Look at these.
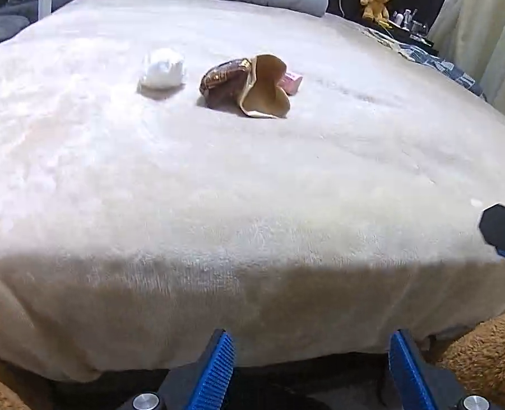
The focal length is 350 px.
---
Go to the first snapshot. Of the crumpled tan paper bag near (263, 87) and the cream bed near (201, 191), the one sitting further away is the crumpled tan paper bag.
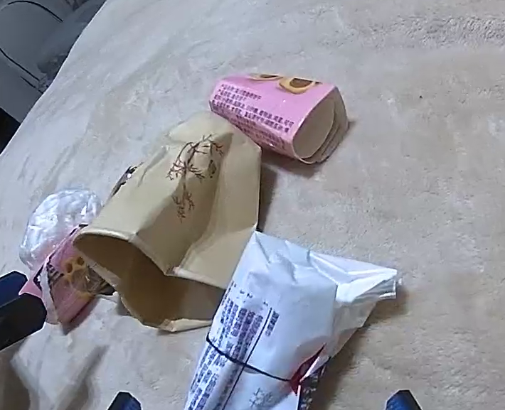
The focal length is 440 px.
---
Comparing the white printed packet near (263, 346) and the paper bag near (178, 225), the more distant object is the paper bag.
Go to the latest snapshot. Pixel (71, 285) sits 227 millimetres from the camera.
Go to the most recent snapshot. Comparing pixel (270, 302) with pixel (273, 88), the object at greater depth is pixel (273, 88).
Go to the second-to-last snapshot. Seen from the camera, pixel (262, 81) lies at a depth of 339 millimetres.
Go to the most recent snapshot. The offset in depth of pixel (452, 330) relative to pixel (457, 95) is -45 millimetres.
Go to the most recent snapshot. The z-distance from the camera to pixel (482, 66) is 170 millimetres.
